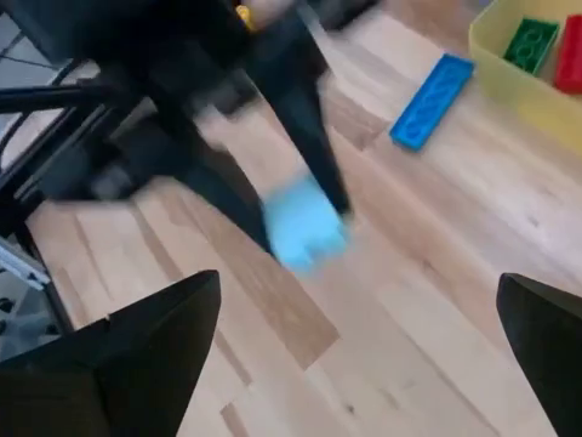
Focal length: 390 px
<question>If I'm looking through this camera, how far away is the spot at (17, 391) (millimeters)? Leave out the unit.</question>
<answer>48</answer>
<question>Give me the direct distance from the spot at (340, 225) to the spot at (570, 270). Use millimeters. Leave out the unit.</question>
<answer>227</answer>
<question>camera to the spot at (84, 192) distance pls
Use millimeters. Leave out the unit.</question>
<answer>188</answer>
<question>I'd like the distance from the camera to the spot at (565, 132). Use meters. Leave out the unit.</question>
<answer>0.294</answer>
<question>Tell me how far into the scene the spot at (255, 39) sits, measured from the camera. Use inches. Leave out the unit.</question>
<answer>7.0</answer>
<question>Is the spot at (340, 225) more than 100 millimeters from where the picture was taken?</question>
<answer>Yes.</answer>
